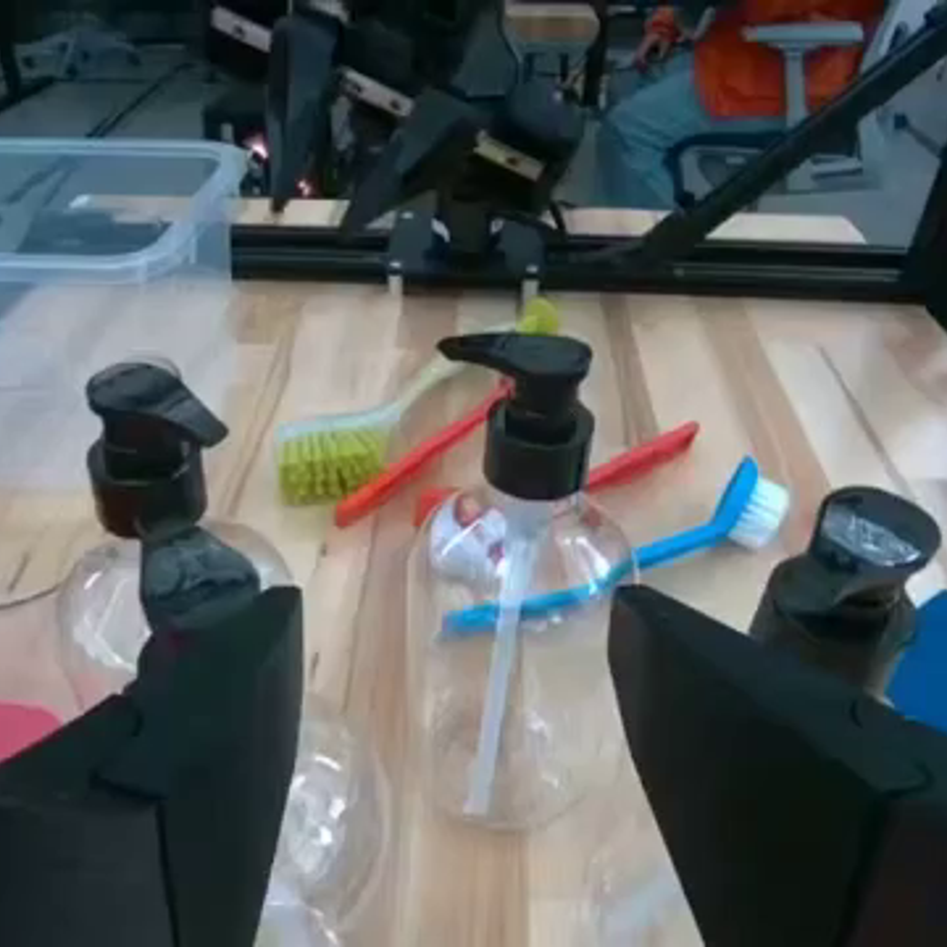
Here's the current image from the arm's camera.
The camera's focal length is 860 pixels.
Does a band rising from the image's bottom edge touch the yellow-green brush at (x=335, y=448) before it touches the bottle at (x=837, y=614)?
(A) yes (B) no
(B)
If the arm on the image's right takes whichever of the two is further right, which does it take, the yellow-green brush at (x=335, y=448) or the bottle at (x=837, y=614)?
(A) the bottle (B) the yellow-green brush
(A)
Measuring the bottle at (x=837, y=614)'s sideways offset from the gripper along the camera's left-to-right axis, is it positive or negative?
(A) negative (B) positive
(B)
Is the claim 'the bottle at (x=837, y=614) is nearer the camera than the yellow-green brush at (x=335, y=448)' true?
(A) yes (B) no
(A)
If you convert top-origin pixel y to y-up coordinates using y' = height - y, which has the larger y', the bottle at (x=837, y=614) or the yellow-green brush at (x=335, y=448)?
(A) the bottle (B) the yellow-green brush
(B)
